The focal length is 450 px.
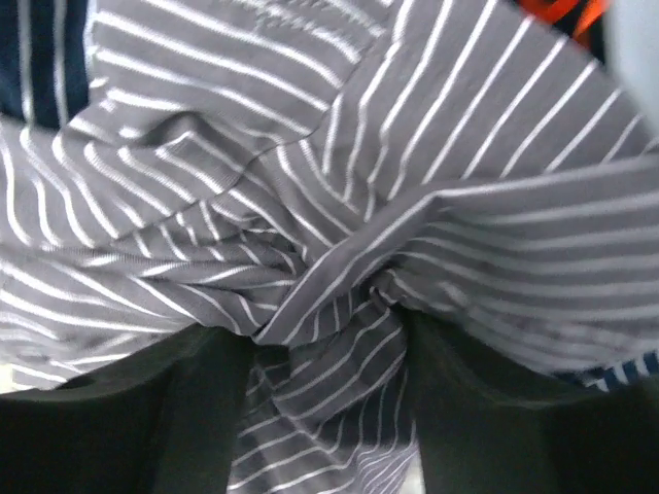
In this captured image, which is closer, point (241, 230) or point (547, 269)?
point (547, 269)

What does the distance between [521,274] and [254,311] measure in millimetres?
65

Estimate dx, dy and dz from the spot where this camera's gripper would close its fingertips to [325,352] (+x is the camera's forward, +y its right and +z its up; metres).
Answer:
(-0.028, -0.001, -0.011)

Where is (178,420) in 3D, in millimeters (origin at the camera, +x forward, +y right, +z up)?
(82, -27, -32)

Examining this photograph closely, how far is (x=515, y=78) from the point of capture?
8.3cm

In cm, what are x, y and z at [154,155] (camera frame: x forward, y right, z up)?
(10.5, -4.0, 2.1)

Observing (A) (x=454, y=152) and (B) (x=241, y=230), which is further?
(B) (x=241, y=230)

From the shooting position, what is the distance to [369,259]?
3.95 inches

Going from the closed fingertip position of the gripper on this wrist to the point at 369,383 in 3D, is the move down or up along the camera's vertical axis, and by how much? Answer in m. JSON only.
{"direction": "down", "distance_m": 0.020}

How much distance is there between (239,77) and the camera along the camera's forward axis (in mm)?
93

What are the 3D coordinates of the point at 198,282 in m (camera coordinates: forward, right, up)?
(0.117, -0.034, -0.009)

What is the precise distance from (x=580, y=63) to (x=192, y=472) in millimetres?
108

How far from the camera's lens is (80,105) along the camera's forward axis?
109mm

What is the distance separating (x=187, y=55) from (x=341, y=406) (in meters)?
0.096

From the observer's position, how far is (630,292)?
3.50 inches

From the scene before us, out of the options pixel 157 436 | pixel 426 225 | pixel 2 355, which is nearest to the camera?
pixel 157 436

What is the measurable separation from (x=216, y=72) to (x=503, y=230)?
68mm

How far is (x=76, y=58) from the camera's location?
0.343 feet

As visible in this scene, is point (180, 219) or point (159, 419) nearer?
point (159, 419)

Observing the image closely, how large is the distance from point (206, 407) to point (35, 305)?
6.7cm

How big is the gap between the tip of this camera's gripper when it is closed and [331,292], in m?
0.044

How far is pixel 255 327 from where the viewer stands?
0.383ft

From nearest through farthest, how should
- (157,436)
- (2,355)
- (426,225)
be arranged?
(157,436), (426,225), (2,355)

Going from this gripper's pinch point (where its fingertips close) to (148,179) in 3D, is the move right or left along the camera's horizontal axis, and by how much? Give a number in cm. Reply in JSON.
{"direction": "left", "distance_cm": 4.3}

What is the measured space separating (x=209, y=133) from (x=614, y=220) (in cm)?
8.7

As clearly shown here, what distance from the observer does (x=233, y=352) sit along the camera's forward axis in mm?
117

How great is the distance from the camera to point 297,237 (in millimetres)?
108
